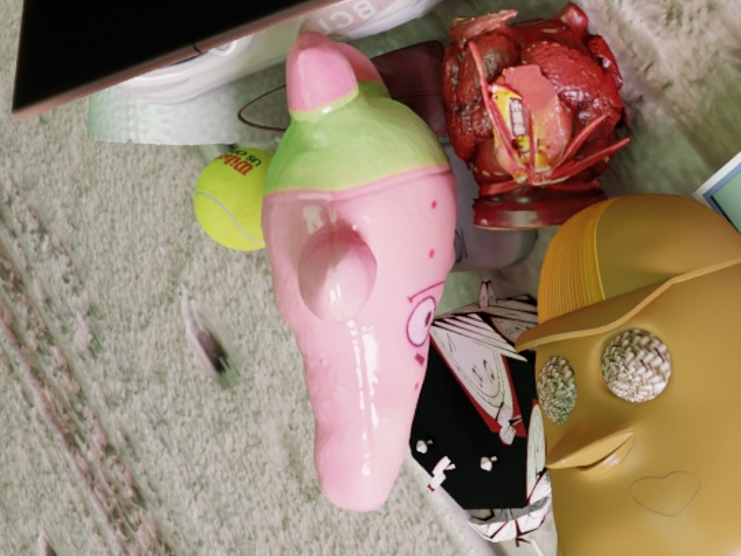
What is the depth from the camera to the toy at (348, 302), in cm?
62.2
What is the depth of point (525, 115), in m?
0.58
